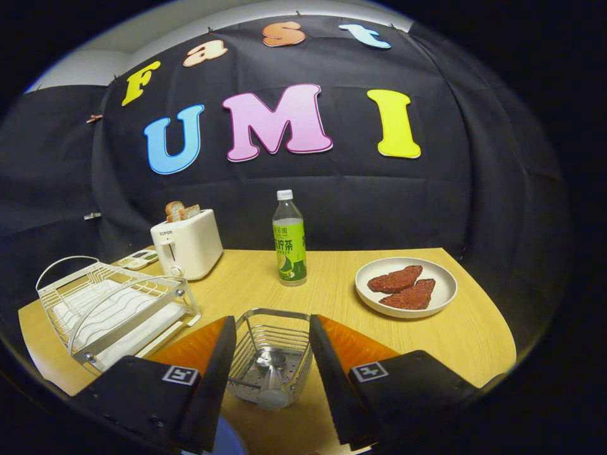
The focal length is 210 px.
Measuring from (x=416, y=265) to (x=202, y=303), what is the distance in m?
0.461

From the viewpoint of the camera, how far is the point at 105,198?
69.1 centimetres

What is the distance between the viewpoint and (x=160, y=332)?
229 millimetres

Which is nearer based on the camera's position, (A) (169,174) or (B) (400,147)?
(B) (400,147)

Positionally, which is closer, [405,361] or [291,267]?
[405,361]

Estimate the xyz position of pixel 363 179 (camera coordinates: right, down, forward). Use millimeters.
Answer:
(192, -173, 616)

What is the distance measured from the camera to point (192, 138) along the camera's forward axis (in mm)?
621

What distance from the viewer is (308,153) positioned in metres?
0.610

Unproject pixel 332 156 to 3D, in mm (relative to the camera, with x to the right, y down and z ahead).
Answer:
(95, -252, 606)

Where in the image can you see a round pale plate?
[448, 287]

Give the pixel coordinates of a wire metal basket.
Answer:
[268,335]

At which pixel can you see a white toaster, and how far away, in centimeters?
(187, 247), 41.9 centimeters

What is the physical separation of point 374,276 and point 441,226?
17.32 inches

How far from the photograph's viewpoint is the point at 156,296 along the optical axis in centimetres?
34.3

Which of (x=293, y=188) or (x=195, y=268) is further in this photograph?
(x=293, y=188)

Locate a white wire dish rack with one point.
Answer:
(112, 307)

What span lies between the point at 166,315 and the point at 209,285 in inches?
5.89

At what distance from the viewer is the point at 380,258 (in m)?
0.514

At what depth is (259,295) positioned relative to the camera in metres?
0.390

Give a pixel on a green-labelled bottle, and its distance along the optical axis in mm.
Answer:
[288,243], 390 mm

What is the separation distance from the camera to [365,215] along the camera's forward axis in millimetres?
648

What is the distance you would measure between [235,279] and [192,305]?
0.160 meters

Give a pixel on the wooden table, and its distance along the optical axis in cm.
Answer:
(331, 279), 43.5 cm
